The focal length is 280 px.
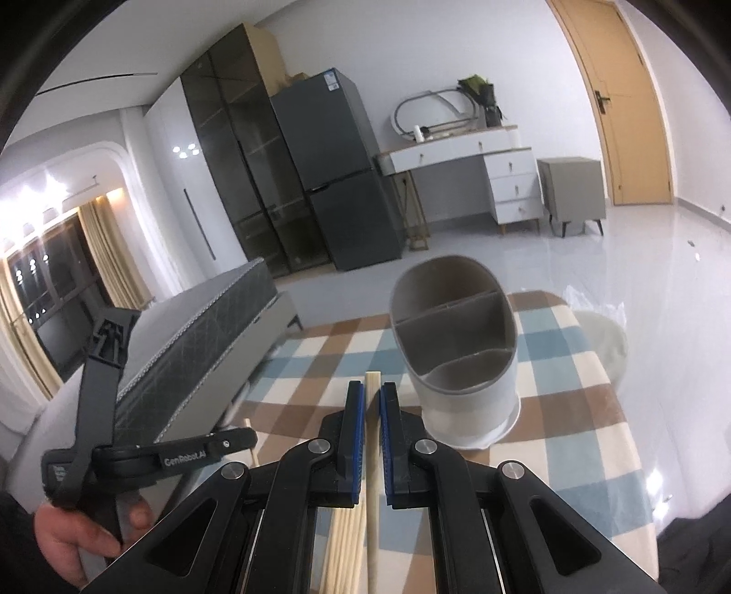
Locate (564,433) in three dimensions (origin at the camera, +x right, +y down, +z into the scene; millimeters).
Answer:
(207, 126, 234)

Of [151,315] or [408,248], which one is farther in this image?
[408,248]

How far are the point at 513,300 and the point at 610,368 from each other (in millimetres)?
277

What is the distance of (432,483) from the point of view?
0.217 ft

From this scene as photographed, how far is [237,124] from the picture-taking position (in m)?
1.590

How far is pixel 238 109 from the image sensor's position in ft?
4.981

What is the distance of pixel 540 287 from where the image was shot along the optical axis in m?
1.077

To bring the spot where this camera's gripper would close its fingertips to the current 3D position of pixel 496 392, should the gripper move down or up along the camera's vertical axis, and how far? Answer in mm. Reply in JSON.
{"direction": "down", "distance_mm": 28}

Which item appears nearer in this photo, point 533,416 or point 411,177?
point 533,416

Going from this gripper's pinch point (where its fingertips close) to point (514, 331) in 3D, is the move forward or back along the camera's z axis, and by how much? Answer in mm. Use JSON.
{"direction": "forward", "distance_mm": 94}

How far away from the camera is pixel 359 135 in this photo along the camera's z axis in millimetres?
1455

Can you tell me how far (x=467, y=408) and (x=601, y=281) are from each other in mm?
1200

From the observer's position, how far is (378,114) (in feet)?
5.780

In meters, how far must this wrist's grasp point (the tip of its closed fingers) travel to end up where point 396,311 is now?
0.146

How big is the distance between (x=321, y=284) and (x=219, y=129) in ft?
5.125

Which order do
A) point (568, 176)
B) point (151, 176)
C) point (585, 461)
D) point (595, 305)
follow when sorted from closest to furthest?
point (585, 461) → point (595, 305) → point (568, 176) → point (151, 176)

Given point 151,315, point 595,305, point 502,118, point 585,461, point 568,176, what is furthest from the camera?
point 502,118

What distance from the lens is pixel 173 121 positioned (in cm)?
160.2

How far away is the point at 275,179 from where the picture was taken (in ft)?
5.940

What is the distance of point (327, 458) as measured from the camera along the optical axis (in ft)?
0.234

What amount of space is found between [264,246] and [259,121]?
102.8cm

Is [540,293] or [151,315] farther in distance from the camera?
[151,315]

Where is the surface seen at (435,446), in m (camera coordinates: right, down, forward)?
(0.019, 0.039, 0.077)

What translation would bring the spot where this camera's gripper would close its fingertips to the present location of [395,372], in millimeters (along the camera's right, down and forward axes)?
(34, 47, 294)

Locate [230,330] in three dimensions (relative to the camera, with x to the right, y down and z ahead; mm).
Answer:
(-535, 49, 962)

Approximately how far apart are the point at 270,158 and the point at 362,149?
726 millimetres

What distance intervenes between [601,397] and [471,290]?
21.4 centimetres
